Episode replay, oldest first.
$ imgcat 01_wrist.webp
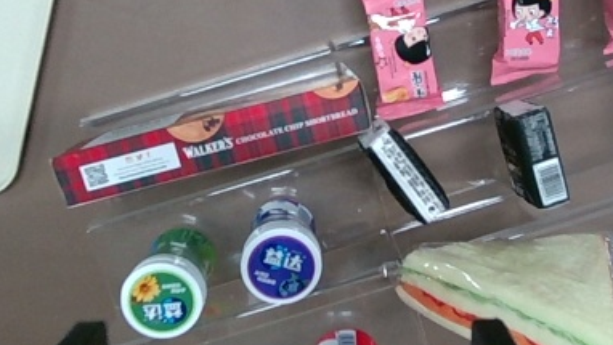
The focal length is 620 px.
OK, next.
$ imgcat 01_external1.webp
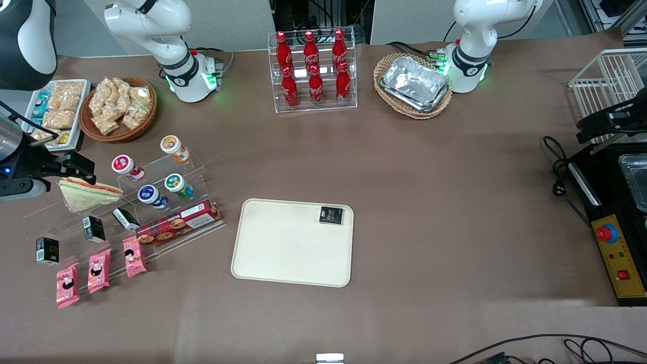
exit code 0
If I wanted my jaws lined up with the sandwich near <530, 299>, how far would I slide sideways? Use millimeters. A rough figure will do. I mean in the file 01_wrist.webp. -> Right 127 millimeters
